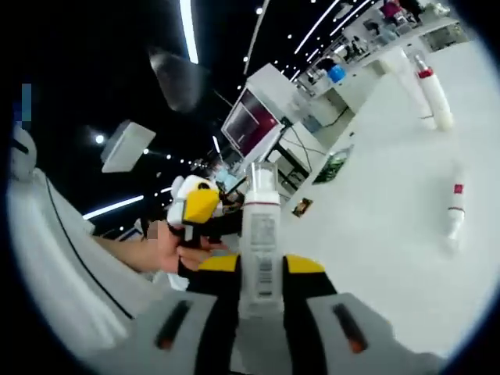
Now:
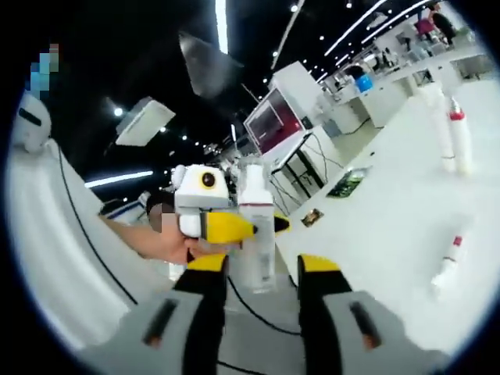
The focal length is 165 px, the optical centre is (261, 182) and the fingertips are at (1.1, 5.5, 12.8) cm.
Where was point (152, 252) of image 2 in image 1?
[146, 265]
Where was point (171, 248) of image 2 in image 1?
[165, 259]
